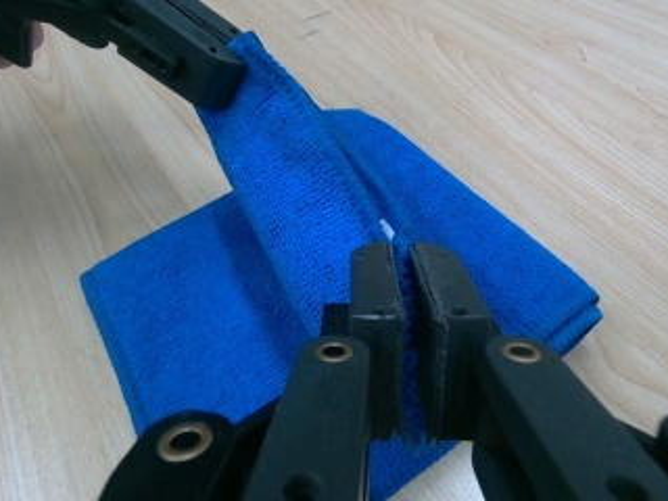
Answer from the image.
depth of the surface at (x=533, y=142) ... 0.236 m.
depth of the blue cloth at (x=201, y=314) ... 0.184 m.
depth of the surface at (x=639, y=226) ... 0.196 m.
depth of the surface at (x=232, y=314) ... 0.182 m.
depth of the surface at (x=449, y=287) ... 0.084 m.
